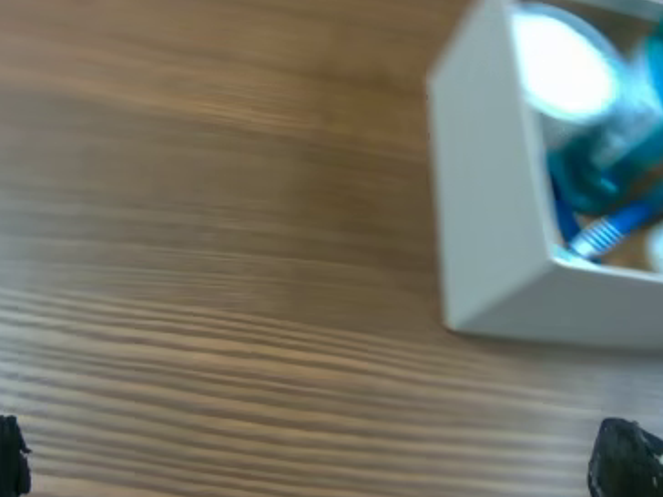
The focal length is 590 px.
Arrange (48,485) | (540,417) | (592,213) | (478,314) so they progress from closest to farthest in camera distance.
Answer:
(48,485) < (478,314) < (540,417) < (592,213)

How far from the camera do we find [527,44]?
332mm

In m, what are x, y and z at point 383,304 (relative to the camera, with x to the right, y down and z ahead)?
(0.029, 0.032, 0.334)

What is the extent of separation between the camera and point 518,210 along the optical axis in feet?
0.917

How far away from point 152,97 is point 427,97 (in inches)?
7.19

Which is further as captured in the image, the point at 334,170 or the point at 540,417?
the point at 334,170

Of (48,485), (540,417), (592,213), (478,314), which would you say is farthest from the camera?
(592,213)

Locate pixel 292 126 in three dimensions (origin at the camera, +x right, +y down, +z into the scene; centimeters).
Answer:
(-2.5, -7.6, 36.8)

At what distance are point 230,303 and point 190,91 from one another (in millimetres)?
138

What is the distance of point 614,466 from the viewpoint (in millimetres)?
91

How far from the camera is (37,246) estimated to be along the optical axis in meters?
0.297

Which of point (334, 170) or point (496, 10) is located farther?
point (334, 170)

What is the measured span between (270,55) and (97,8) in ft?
0.372

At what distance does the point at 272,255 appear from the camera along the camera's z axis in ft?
1.078

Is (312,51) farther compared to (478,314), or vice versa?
(312,51)

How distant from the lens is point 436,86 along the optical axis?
1.303 feet

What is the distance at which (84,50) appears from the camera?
0.352 metres

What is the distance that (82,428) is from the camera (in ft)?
0.884

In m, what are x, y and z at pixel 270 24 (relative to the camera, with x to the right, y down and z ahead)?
(-0.042, -0.153, 0.398)

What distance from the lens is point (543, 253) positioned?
253 millimetres

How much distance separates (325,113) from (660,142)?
195 millimetres

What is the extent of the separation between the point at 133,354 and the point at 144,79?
0.556 ft

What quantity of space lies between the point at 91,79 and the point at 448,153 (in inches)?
8.64
